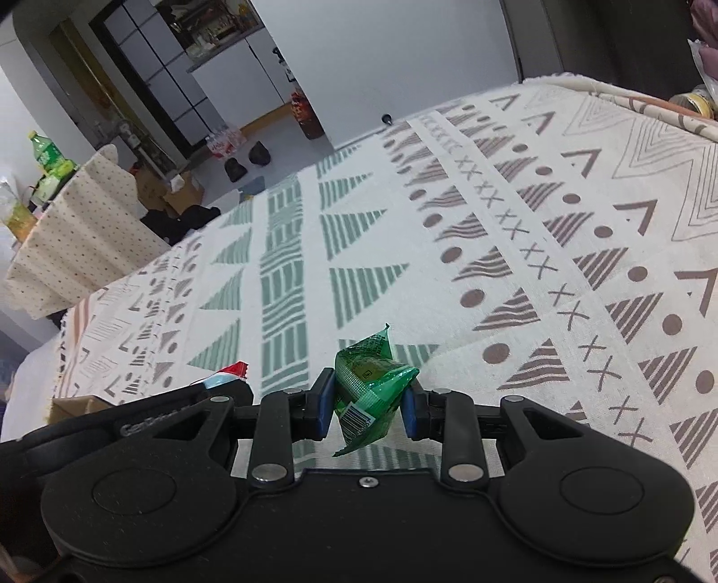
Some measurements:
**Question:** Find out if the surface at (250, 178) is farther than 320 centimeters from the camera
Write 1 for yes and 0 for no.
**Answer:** 0

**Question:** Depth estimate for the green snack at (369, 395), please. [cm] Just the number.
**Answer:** 11.6

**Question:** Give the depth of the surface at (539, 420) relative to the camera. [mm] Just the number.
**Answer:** 77

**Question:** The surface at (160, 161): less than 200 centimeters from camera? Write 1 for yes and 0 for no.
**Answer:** 0

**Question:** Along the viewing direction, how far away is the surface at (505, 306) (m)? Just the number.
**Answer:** 0.221

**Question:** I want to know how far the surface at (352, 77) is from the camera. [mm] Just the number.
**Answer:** 1133

